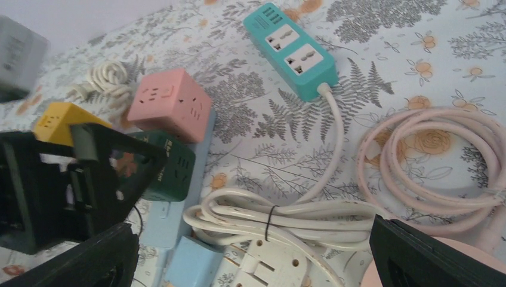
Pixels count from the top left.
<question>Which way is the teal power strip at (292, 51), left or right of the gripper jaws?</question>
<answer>right</answer>
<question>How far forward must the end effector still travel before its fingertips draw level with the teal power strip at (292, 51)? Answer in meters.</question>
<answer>0.242</answer>
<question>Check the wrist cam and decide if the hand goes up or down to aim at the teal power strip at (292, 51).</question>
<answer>up</answer>
